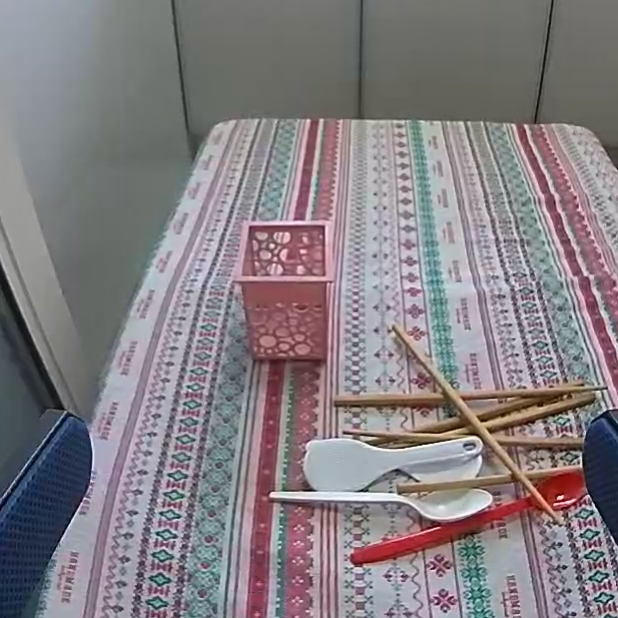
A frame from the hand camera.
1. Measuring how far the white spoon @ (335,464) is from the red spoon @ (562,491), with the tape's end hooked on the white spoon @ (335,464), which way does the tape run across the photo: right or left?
right
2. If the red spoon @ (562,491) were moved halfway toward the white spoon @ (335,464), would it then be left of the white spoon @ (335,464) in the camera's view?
no
